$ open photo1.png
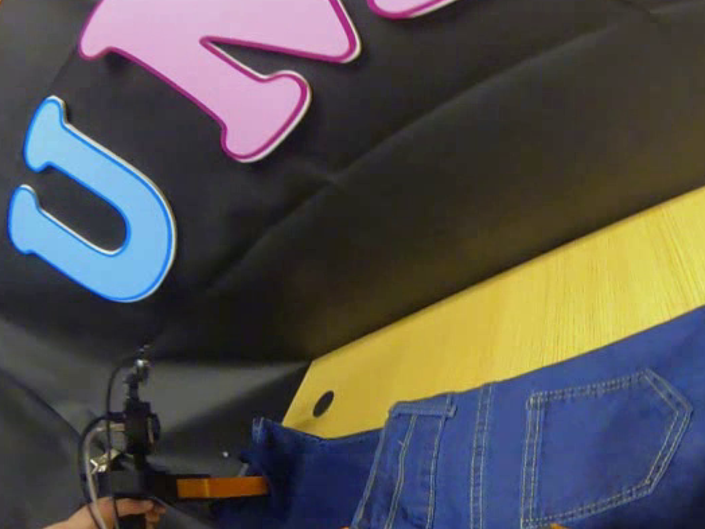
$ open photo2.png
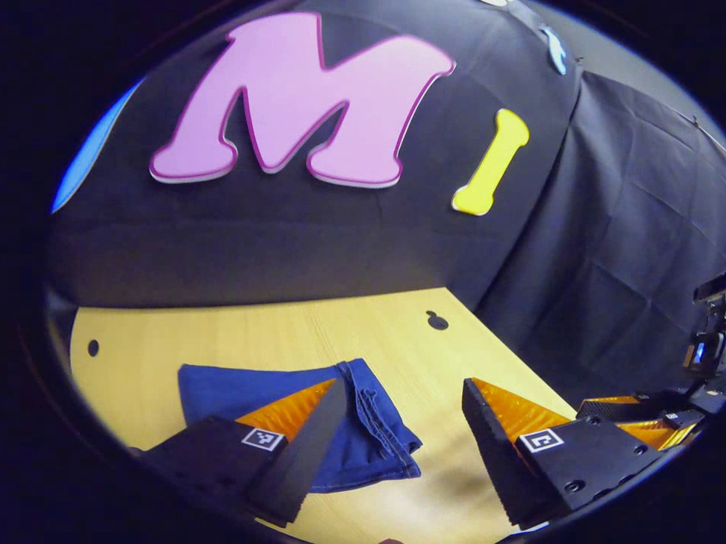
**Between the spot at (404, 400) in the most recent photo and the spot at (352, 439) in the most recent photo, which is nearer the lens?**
the spot at (352, 439) in the most recent photo

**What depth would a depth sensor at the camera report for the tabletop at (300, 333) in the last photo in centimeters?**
approximately 46.1 cm

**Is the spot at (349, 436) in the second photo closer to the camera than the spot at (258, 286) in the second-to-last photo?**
yes

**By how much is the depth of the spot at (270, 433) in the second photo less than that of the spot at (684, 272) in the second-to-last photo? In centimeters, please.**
21.9 cm

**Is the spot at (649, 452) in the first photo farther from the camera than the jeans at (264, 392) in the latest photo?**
no

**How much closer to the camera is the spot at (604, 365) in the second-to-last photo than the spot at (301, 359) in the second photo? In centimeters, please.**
15.9 cm

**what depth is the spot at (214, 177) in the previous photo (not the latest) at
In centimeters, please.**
approximately 45.3 cm

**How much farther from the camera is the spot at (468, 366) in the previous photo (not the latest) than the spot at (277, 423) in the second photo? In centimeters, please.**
34.3 cm

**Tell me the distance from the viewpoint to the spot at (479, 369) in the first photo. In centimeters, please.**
approximately 40.9 cm

